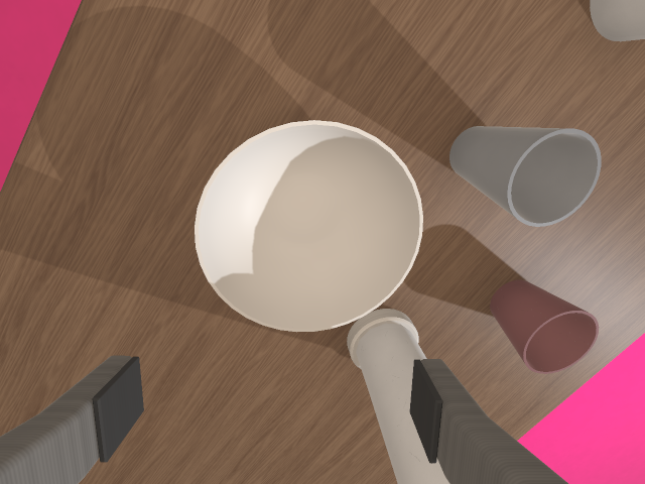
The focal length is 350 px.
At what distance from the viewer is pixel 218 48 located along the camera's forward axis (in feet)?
0.956

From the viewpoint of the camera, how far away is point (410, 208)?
309 mm

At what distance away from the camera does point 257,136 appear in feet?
0.820

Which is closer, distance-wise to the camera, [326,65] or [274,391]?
[326,65]

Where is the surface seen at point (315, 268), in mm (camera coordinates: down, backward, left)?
(29, -375, 7)

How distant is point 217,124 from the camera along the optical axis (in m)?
0.316

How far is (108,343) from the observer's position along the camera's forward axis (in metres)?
0.395

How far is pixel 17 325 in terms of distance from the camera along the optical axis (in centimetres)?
36.9

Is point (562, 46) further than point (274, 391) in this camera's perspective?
No

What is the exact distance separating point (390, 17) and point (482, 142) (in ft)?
0.443

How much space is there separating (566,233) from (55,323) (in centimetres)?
60.0

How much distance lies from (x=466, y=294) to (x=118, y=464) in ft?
1.719

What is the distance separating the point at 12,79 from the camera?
86.3cm

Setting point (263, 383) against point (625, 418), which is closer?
point (263, 383)

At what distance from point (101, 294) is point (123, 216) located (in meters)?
0.096

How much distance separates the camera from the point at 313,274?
373 millimetres

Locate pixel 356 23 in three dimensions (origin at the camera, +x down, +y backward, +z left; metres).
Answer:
(-0.188, -0.299, -0.029)

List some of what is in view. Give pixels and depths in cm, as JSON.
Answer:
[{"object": "bowl", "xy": [308, 226], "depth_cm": 36.7}, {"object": "cup", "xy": [538, 176], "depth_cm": 31.4}]
